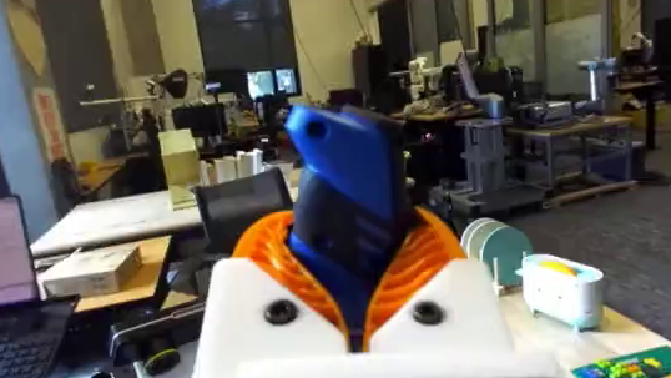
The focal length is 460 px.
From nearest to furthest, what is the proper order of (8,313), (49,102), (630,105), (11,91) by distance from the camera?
1. (8,313)
2. (11,91)
3. (49,102)
4. (630,105)

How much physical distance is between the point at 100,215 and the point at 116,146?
90.04 inches

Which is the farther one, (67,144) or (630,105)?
(630,105)

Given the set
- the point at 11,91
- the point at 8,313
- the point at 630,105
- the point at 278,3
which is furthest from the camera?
the point at 278,3

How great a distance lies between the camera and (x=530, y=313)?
0.802m

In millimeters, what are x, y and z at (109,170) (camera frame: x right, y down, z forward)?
(-1866, -156, 3820)

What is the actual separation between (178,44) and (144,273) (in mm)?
4729

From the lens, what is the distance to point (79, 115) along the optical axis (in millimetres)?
3593

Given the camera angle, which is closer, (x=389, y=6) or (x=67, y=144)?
(x=67, y=144)

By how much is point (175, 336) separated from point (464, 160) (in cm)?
389.9

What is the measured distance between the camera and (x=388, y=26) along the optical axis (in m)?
6.027

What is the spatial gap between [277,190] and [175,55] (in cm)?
428.4

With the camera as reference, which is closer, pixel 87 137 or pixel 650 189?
pixel 87 137

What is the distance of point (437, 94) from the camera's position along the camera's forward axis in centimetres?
454.3

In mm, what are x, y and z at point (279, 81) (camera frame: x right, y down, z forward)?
(-713, -1386, 5891)

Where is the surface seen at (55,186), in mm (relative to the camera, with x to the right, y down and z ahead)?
(-1777, -17, 2951)

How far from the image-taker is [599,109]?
410.2 centimetres

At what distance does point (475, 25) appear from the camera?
5113 mm

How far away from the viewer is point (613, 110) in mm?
4369

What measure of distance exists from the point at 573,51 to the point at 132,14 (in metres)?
4.608

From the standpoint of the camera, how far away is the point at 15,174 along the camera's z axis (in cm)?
272.3

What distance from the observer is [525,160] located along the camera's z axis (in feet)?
13.540

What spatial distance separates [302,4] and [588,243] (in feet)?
14.747
